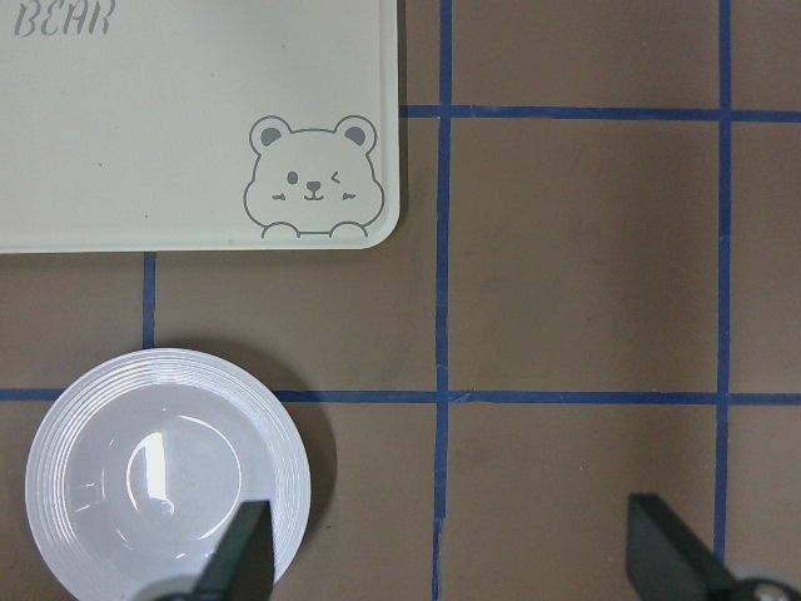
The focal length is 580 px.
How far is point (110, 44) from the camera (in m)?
0.48
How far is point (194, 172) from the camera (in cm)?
48.4
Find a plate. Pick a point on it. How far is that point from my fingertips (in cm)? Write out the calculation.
Where the fingertips would meet: pixel (445, 510), depth ≈ 16.0 cm
Plate: pixel (162, 483), depth ≈ 48.4 cm
Ahead = object depth − fingertip depth = 48.4 − 16.0 = 32.4 cm
Right of the fingertips ≈ -21.2 cm
Down from the fingertips ≈ 9.5 cm
Total distance = √(ahead² + right² + down²) = √(32.4² + (-21.2)² + 9.5²) = 39.9 cm
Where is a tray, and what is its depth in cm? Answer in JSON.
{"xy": [187, 124], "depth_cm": 48.3}
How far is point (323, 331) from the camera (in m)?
0.49
